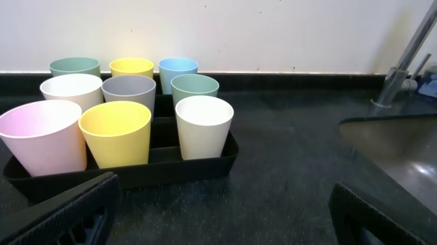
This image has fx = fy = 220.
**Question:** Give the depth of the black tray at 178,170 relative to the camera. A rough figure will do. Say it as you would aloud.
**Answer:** Twenty-eight centimetres

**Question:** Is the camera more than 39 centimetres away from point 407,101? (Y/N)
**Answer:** Y

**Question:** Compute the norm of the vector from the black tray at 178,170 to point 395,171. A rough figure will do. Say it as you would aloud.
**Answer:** Thirty-six centimetres

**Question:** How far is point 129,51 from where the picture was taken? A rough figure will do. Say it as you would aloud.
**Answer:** Forty-five centimetres

